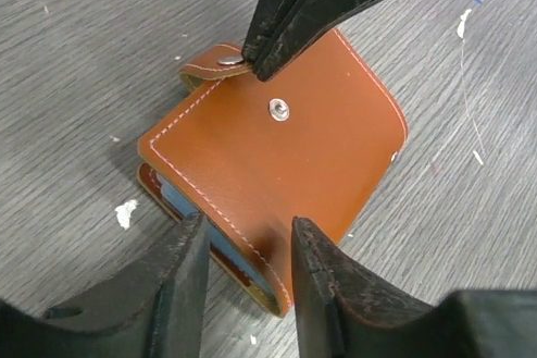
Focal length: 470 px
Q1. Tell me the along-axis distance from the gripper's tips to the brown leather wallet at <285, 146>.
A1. Something like 3.4 centimeters.

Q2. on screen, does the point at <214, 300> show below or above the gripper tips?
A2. The point at <214, 300> appears below the gripper tips in the picture.

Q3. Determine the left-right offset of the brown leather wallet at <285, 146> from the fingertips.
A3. 1.3 centimeters to the right or so.

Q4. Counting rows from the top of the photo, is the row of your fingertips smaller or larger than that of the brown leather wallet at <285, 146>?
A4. The row number is larger for the fingertips.

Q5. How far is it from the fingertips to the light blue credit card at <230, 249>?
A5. approx 1.0 centimeters

